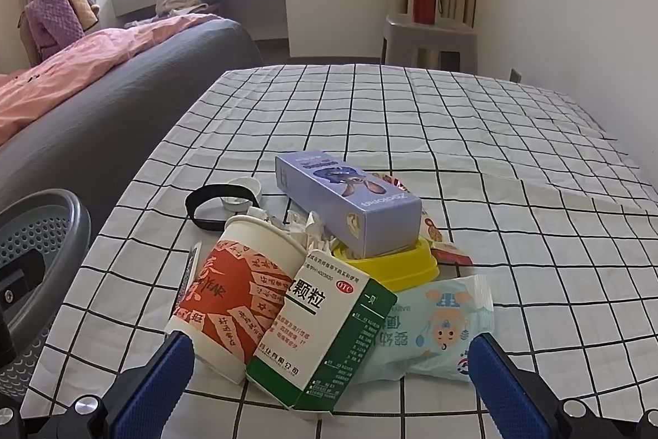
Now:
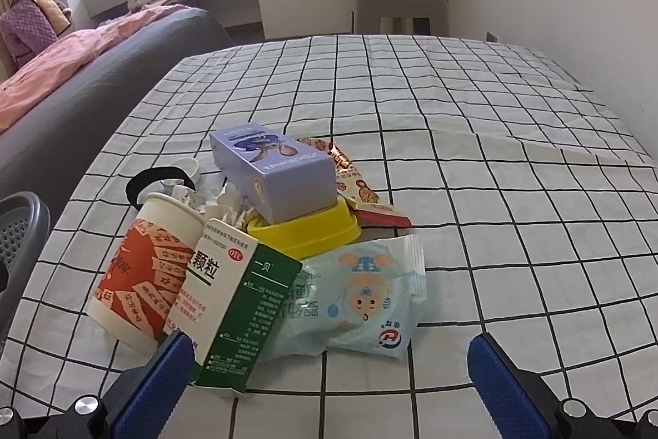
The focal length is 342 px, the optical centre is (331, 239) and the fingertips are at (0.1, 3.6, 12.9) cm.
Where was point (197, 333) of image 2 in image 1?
[297, 359]
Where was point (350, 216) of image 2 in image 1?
[431, 255]
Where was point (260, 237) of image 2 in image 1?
[366, 271]
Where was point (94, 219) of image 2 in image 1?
[146, 229]
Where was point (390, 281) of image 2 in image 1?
[468, 315]
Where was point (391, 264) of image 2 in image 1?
[468, 301]
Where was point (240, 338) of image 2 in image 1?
[340, 364]
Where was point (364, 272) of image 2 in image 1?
[446, 307]
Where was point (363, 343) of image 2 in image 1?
[443, 370]
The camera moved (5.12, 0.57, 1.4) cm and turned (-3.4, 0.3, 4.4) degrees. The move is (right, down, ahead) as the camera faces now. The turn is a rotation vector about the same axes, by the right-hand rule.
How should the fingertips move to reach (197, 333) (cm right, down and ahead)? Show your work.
Match in image 1: (297, 359)
Lens distortion: too large to triangulate
Estimated depth ≈ 15.0 cm
Right of the camera ≈ -6.4 cm
Down from the camera ≈ 4.5 cm
Offset = (right, down, depth) − fingertips = (-6.4, 4.5, 15.0) − (0.1, 3.6, 12.9) = (-6.5, 0.9, 2.1) cm
Between the fingers? no
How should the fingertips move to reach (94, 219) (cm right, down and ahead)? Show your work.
Match in image 1: (146, 229)
Lens distortion: too large to triangulate
Estimated depth ≈ 26.1 cm
Right of the camera ≈ -22.0 cm
Down from the camera ≈ -1.9 cm
Offset = (right, down, depth) − fingertips = (-22.0, -1.9, 26.1) − (0.1, 3.6, 12.9) = (-22.1, -5.5, 13.2) cm
Between the fingers? no
